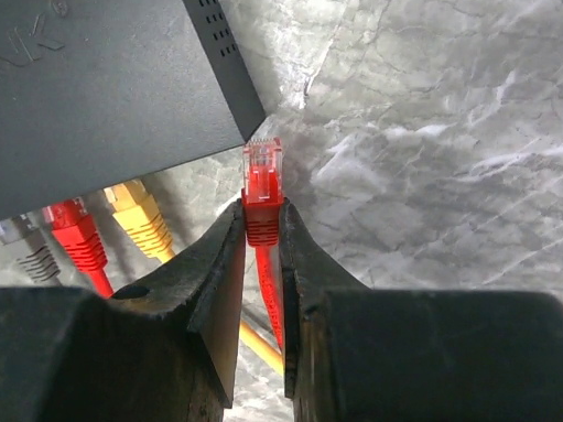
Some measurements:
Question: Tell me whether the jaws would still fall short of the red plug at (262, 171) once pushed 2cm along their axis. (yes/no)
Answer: No.

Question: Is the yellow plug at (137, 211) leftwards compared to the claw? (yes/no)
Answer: Yes.

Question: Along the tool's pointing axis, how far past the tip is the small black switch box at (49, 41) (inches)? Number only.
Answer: 1.0

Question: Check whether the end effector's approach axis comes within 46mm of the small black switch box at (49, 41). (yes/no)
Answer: No.

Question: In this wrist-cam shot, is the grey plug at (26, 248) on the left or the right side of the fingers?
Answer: left

